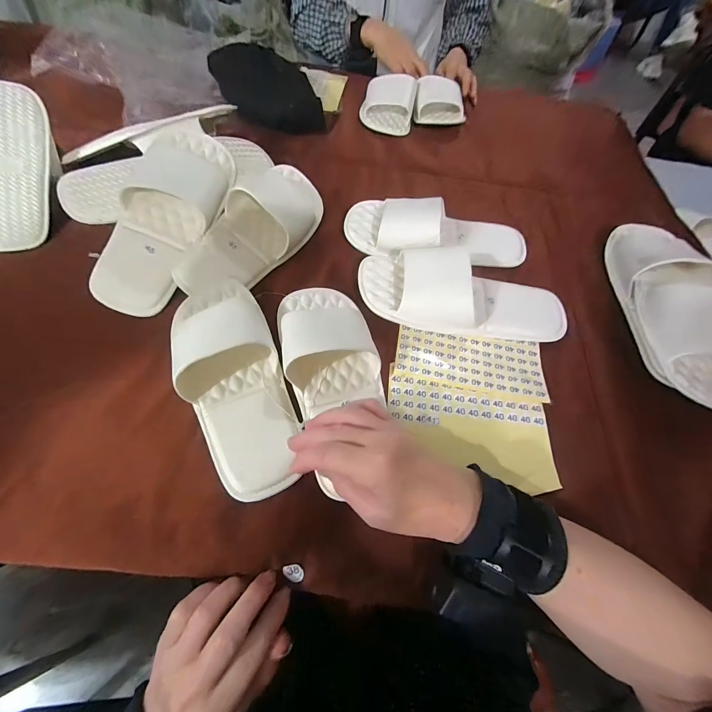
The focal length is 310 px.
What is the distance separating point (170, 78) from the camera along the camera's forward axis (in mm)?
596

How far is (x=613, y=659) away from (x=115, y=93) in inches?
37.72

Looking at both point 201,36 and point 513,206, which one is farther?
point 201,36

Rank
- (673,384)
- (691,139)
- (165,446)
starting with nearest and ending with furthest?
(165,446)
(673,384)
(691,139)

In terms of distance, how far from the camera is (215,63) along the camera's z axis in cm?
57.7

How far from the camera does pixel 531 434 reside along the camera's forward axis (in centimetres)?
32.3

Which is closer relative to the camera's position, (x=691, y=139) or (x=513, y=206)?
(x=513, y=206)

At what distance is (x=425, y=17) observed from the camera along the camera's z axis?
2.541 feet

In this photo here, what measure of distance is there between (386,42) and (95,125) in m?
0.588

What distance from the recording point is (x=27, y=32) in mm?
612

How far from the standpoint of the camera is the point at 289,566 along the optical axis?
257mm

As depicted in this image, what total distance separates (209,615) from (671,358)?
0.500m

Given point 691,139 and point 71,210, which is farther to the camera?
point 691,139

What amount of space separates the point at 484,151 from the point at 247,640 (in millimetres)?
780

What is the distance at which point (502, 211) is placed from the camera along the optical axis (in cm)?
51.9

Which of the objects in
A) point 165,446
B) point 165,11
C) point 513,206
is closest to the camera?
point 165,446

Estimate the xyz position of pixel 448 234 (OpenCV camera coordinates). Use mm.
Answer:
(133, -176, 450)

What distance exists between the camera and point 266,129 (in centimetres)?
54.0

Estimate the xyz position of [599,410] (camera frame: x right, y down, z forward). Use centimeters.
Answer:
(27.0, 6.1, 34.6)

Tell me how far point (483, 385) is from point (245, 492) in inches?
10.31

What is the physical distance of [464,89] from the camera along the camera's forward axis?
2.163ft

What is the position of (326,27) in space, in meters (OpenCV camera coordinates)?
(-0.067, -0.739, 0.701)

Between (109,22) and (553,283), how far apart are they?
96.1cm
